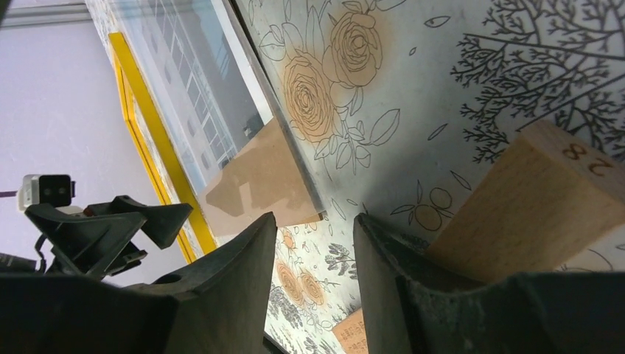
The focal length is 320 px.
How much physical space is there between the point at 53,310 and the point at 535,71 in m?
0.096

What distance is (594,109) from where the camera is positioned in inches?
2.64

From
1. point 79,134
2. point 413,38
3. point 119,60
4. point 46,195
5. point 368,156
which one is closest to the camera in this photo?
point 413,38

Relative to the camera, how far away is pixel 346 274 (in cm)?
18.3

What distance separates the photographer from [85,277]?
34mm

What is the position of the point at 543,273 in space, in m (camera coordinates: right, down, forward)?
(0.025, 0.010, 0.034)

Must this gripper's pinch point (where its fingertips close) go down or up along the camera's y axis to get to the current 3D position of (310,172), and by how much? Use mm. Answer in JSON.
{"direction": "up", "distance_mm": 22}

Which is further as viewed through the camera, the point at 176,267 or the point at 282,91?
the point at 176,267

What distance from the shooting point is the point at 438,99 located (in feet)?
0.315

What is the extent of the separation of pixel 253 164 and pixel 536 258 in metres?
0.180

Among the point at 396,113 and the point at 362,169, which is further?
the point at 362,169

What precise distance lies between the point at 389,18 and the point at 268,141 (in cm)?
10.8

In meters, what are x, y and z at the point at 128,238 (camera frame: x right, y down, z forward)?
(-0.195, 0.060, 0.331)

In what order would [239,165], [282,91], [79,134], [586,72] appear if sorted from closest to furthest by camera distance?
1. [586,72]
2. [282,91]
3. [239,165]
4. [79,134]

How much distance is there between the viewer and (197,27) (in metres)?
0.215

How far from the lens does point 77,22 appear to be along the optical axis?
2.477 feet

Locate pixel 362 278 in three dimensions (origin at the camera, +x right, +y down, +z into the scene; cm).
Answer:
(1.7, 3.6, 11.6)

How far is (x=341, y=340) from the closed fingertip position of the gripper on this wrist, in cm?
8.2

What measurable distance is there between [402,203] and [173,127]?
0.353 m

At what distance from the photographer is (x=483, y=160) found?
9.1 cm

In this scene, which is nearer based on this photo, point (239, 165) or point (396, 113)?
point (396, 113)

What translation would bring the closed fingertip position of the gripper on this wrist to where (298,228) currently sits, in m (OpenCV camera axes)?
(-0.010, 0.013, 0.062)

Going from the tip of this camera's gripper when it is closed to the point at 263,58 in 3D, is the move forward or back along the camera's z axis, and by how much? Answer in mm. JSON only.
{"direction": "forward", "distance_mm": 21}

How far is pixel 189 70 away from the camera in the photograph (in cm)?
26.3

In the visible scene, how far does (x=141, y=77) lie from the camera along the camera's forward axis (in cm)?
45.8

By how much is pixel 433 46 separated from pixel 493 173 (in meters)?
0.041

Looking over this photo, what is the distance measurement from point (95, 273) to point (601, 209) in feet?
1.300
